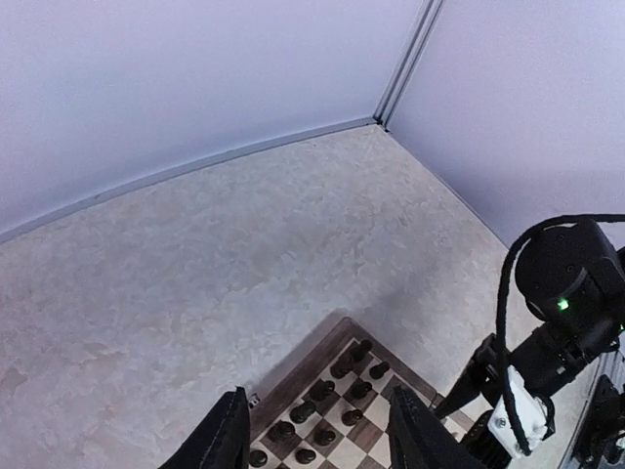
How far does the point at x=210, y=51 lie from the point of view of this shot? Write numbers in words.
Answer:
forty-one centimetres
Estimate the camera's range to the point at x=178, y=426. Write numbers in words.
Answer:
twenty-nine centimetres
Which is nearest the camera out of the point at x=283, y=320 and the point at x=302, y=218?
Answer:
the point at x=283, y=320
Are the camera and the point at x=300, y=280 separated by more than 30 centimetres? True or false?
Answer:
true
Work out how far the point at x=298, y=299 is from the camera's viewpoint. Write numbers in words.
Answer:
forty-two centimetres
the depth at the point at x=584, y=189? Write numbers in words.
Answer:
fifty centimetres
